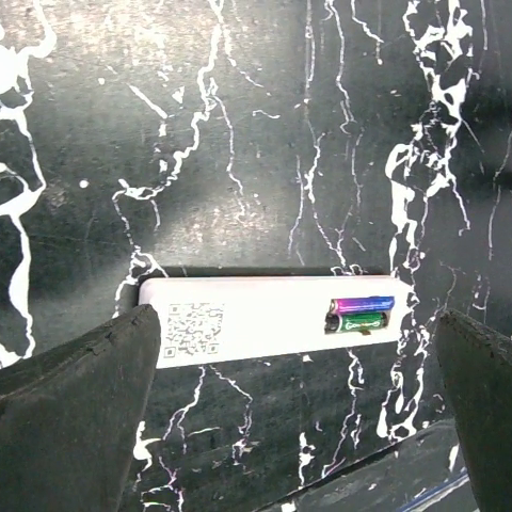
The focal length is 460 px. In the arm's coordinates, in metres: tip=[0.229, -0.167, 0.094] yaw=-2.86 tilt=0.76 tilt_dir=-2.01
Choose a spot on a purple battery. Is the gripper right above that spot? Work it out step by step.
Purple battery: at (364, 304)
Where the gripper would land: (204, 249)
Offset right in the image ≈ 0.080 m
Offset up in the image ≈ -0.039 m
Image right, in the arm's axes = (cos(yaw), sin(yaw)) = (cos(-2.86), sin(-2.86)) = (-0.961, -0.278)
Image up, in the arm's axes = (-sin(yaw), cos(yaw)) = (0.278, -0.961)
Move = offset right × image right + offset up × image up = 0.080 × (-0.961, -0.278) + (-0.039) × (0.278, -0.961) = (-0.088, 0.015) m
Target = tip + move = (0.229, -0.167) + (-0.088, 0.015) = (0.141, -0.152) m
Length of the move = √((-0.088)² + 0.015²) = 0.089 m
Lined up (within 0.02 m)? 0.089 ≥ 0.02, so no
